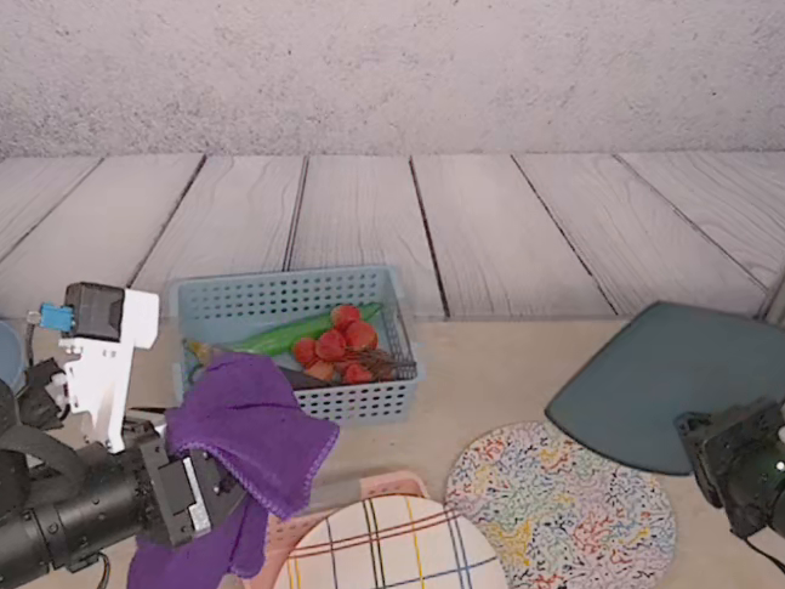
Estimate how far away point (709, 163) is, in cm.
109.1
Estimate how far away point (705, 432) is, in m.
0.683
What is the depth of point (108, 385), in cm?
49.8
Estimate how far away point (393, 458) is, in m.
1.103
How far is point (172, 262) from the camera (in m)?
1.204
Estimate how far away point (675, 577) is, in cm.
97.5
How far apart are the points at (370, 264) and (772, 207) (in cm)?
50.4
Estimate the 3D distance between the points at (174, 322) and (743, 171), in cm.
71.0
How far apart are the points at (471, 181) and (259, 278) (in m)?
0.295
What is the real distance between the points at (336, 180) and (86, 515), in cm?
71.3
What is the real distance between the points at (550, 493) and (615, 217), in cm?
36.5
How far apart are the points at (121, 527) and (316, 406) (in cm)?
58.8
